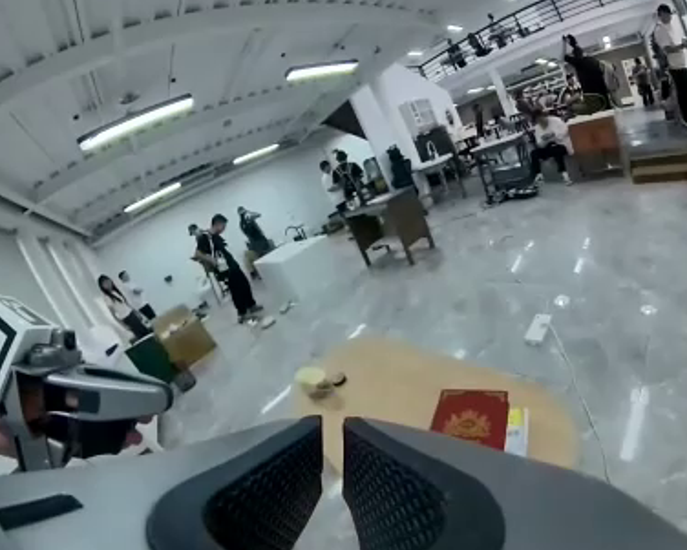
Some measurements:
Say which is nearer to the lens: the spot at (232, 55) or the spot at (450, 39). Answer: The spot at (232, 55).
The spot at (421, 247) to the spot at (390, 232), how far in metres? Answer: 0.40 m.
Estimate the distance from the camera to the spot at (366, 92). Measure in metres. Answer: 4.74 m.
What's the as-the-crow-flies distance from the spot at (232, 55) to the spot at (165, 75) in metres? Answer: 0.75 m.
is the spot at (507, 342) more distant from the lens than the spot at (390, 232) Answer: No.
